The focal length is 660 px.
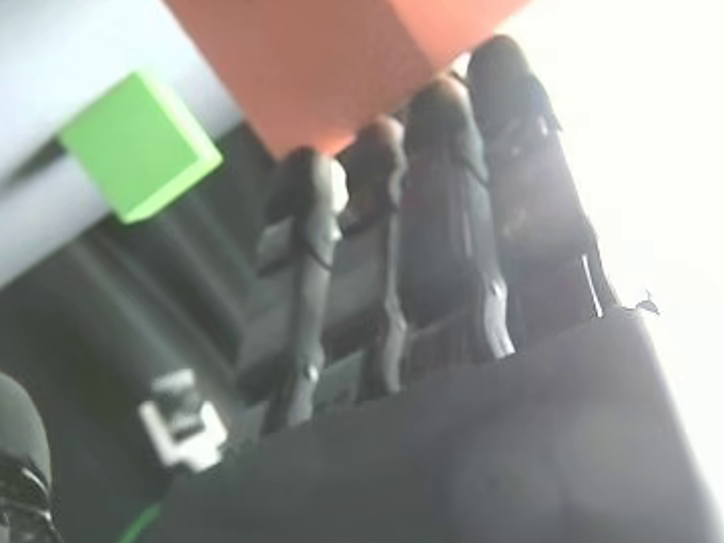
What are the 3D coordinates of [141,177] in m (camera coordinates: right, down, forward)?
(-0.131, -0.056, 0.387)

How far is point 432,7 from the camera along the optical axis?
16.4 centimetres

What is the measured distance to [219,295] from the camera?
92.3cm

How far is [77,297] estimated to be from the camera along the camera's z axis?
2.700ft

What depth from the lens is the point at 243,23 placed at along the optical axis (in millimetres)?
208

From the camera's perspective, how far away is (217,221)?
0.92m

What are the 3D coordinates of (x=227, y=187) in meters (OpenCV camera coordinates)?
(-0.189, -0.118, 0.918)

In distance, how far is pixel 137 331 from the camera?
0.85 metres

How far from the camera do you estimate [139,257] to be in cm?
88.3

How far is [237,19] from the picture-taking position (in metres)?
0.21

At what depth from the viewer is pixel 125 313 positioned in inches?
33.55
